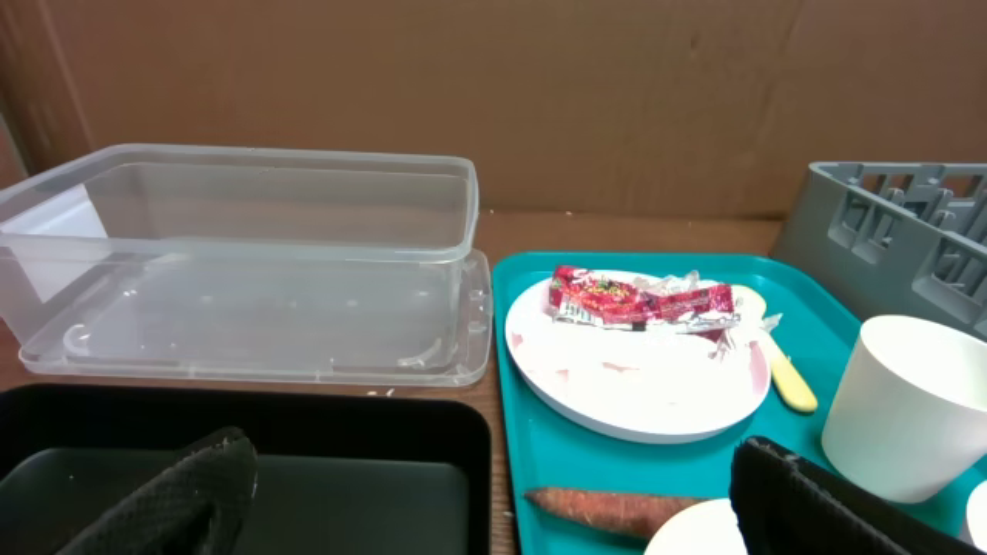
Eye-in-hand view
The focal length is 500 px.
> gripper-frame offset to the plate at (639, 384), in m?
0.093 right; 0.131 down; 0.189 forward
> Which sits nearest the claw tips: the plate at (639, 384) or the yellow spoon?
plate
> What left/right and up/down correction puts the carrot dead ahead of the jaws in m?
0.063 right; 0.138 down
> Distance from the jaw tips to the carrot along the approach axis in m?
0.098
